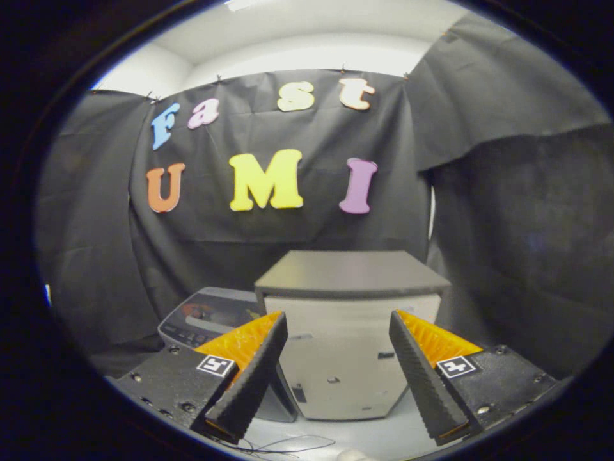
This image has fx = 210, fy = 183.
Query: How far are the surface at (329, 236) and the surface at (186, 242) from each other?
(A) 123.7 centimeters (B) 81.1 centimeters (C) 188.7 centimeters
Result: (B)
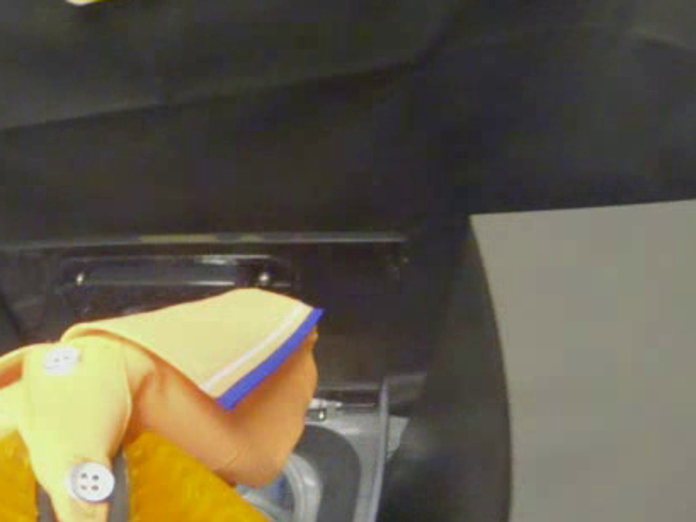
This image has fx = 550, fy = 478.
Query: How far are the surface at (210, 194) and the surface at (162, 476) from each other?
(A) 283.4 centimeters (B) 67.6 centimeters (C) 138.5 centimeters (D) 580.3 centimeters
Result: (B)
